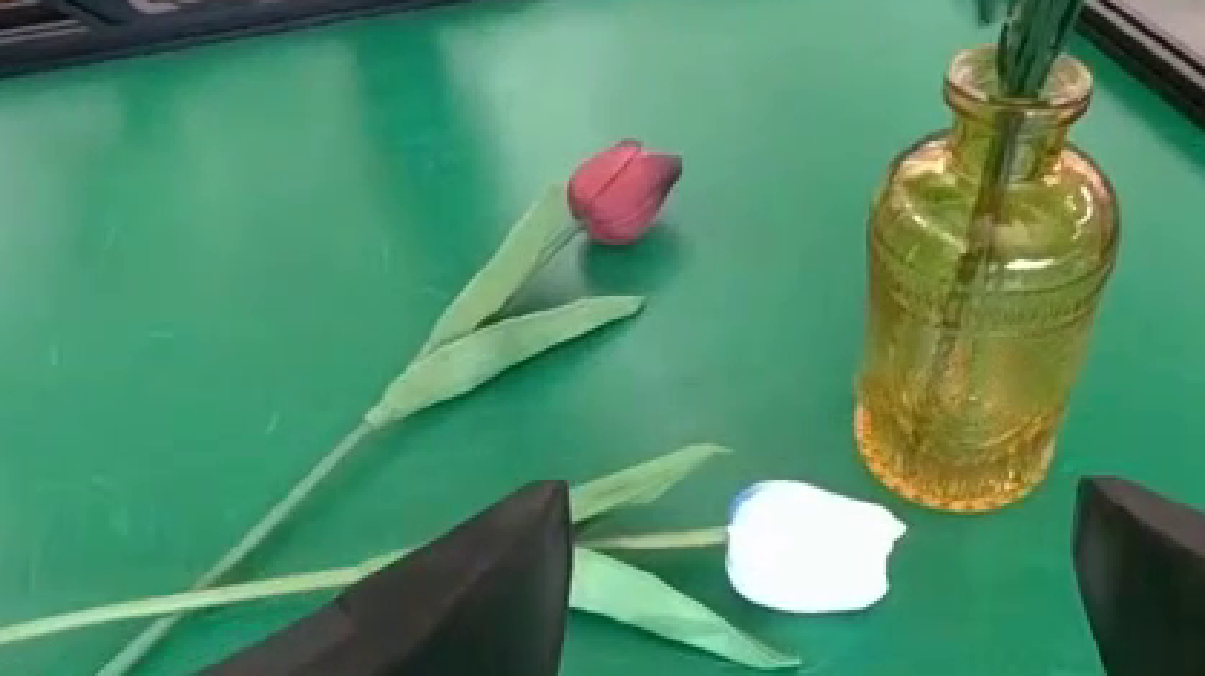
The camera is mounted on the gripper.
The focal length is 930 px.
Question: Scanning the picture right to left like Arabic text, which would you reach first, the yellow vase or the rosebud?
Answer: The yellow vase

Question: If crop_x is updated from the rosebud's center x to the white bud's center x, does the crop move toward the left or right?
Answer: Right

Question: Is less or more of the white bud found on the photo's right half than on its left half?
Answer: More

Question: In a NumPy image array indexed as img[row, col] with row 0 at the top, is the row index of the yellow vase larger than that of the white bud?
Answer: No

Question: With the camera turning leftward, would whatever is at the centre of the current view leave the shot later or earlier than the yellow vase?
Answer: Later

